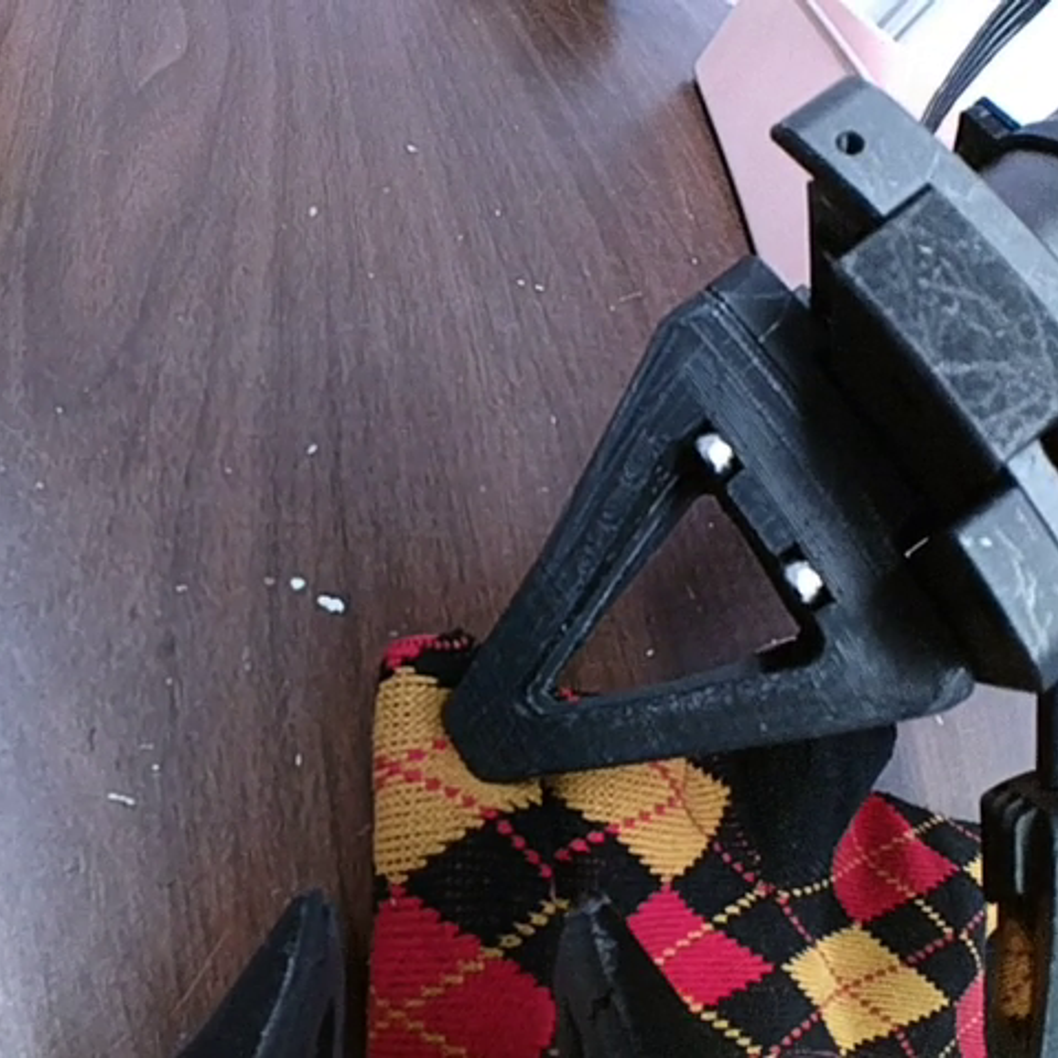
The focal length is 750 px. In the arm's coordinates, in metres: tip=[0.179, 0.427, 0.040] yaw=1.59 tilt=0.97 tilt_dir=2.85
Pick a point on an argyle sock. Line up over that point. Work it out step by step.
Argyle sock: at (807, 904)
Going straight down, the gripper lands at: (419, 922)
Gap right in the picture: about 0.100 m
Gap up in the picture: about -0.006 m, after correcting for the viewing angle (in raw pixels, the point is above the landing spot)
Picture right, in the arm's axes = (cos(yaw), sin(yaw)) = (cos(1.59), sin(1.59)) = (-0.019, 1.000)
Picture up, in the arm's axes = (-sin(yaw), cos(yaw)) = (-1.000, -0.019)
Move = gap right * picture right + gap up * picture up = 0.100 * (-0.019, 1.000) + (-0.006) * (-1.000, -0.019) = (0.004, 0.100) m
Goal = tip + move = (0.179, 0.427) + (0.004, 0.100) = (0.183, 0.527) m
Length of the move = sqrt(0.004^2 + 0.100^2) = 0.100 m
Lined up already (within 0.02 m)? 0.100 >= 0.02, so no
